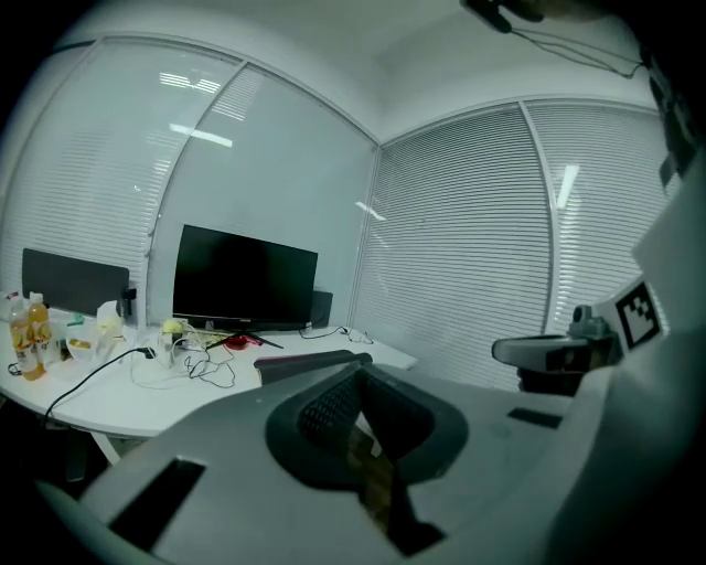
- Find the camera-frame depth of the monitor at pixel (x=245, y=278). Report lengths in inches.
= 24.4
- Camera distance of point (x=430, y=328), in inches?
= 33.1
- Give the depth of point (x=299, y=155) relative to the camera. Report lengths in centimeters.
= 84.9
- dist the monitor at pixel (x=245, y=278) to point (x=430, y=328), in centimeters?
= 93.2
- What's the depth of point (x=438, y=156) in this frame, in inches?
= 34.7
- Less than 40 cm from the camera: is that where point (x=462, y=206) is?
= no
